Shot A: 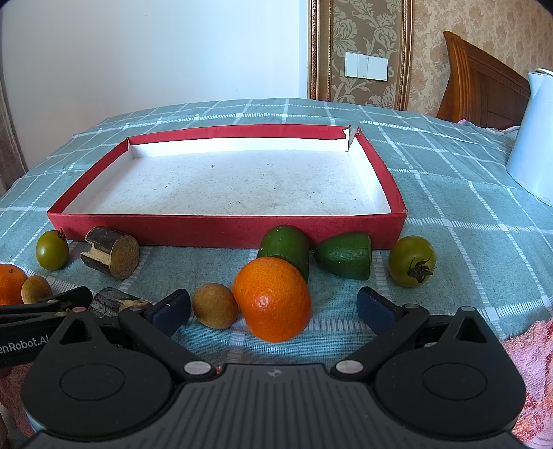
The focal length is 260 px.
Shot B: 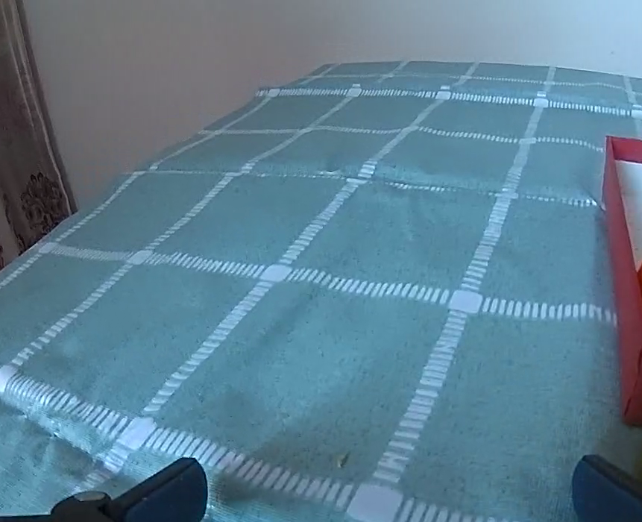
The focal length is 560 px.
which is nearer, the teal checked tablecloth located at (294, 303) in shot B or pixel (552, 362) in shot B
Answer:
Pixel (552, 362) in shot B.
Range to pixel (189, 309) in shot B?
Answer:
~24.4 centimeters.
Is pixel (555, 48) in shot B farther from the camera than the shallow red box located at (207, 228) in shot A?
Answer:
Yes.
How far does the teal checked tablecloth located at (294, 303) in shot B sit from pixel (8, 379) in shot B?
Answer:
~13.5 centimeters.
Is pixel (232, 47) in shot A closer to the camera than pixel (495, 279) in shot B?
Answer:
No.
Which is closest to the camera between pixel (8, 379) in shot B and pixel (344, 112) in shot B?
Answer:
Pixel (8, 379) in shot B.
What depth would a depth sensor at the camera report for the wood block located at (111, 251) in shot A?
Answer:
~14.8 centimeters.
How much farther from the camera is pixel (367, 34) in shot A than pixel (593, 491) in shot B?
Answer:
53.3 centimeters.
